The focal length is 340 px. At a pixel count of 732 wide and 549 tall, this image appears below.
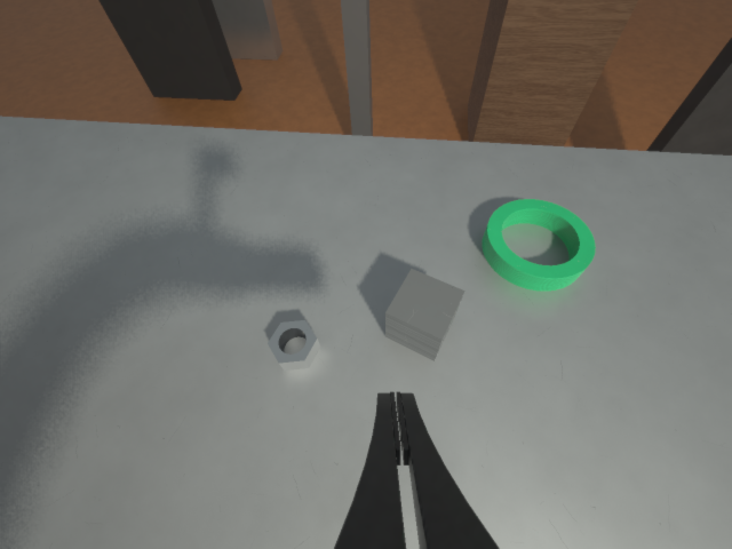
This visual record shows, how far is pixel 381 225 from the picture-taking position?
15.70 inches

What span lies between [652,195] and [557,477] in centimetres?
35.2

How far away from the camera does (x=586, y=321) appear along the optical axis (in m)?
0.32

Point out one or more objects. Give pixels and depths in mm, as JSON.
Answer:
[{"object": "cube", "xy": [422, 313], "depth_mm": 278}, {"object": "nut", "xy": [289, 334], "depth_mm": 317}]

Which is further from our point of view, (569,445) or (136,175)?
(136,175)

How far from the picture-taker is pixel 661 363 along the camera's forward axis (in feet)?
0.98

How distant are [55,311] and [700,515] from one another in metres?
0.58

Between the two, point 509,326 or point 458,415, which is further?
point 509,326

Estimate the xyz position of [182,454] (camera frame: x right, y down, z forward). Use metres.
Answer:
(-0.148, 0.145, 0.274)

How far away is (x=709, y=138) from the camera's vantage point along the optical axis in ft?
3.53

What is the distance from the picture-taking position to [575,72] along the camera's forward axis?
4.437ft

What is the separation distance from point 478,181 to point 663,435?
12.16 inches

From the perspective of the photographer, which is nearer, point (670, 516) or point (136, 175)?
point (670, 516)

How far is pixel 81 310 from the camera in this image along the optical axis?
0.35 metres

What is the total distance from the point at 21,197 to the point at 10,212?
27 millimetres

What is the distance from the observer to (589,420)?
0.28 m

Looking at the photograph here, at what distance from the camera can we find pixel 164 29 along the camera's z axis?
6.136 ft

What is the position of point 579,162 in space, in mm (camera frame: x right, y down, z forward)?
(278, -145, 444)
